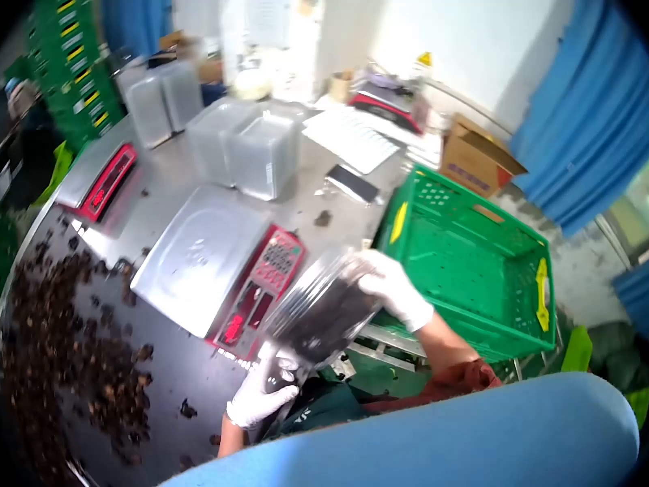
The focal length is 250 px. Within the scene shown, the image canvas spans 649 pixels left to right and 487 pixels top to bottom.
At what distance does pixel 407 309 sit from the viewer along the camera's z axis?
333 millimetres

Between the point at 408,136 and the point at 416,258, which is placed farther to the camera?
the point at 408,136

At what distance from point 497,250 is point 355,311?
75.8 cm

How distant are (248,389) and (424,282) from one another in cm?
57.1

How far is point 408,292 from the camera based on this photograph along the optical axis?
0.34 metres

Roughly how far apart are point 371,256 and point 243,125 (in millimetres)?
429

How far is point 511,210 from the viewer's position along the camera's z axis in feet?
3.99

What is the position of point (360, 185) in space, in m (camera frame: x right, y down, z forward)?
(0.107, -0.173, 0.730)

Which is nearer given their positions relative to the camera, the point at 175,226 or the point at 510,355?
the point at 175,226

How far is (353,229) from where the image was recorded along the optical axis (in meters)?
0.66

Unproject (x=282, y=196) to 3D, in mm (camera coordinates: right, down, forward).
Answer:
(-114, -126, 660)

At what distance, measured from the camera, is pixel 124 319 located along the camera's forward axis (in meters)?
0.46

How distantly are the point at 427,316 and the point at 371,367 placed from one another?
38.80 inches

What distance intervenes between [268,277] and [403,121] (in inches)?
29.38

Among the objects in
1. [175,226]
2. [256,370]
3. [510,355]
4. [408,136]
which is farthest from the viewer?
[408,136]

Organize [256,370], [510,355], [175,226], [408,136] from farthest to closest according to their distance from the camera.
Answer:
[408,136] > [510,355] > [175,226] > [256,370]

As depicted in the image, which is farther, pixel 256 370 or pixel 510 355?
pixel 510 355

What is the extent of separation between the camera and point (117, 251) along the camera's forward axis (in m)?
0.52

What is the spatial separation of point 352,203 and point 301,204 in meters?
0.14

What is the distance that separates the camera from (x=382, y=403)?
0.26m

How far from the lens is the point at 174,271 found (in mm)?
441

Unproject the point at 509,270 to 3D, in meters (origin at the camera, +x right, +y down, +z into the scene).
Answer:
(0.703, 0.099, 0.756)

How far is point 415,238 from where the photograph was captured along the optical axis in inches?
30.04
